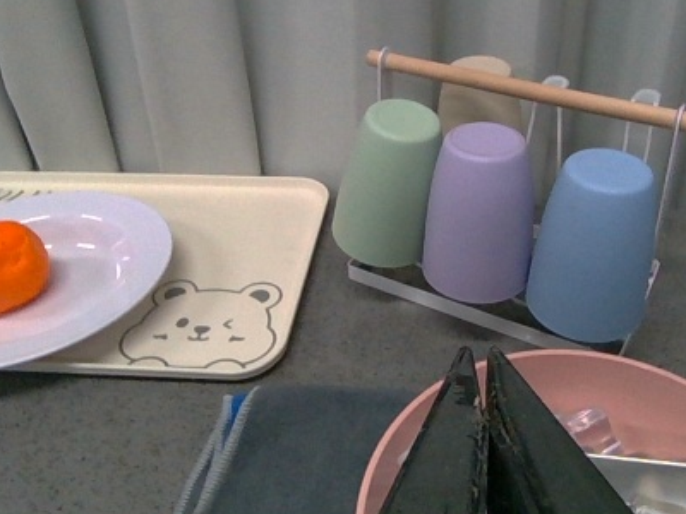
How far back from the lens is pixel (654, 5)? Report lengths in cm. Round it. The camera is 55 cm from pixel (654, 5).
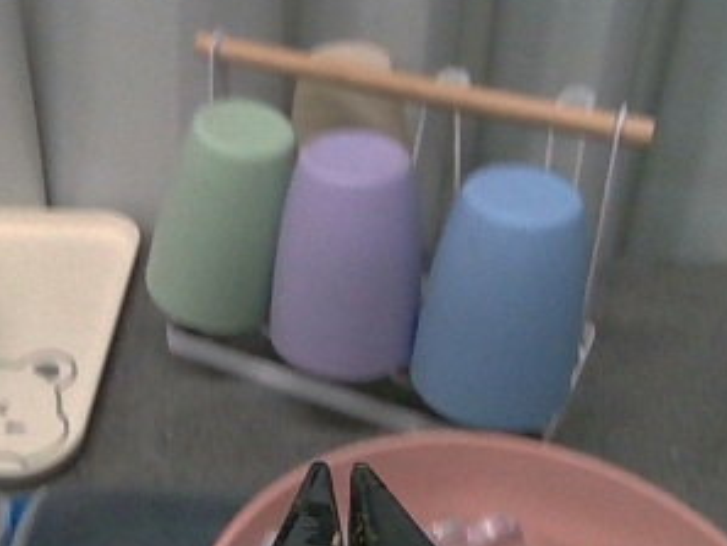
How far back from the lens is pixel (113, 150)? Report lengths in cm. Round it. The camera is 68 cm from pixel (113, 150).
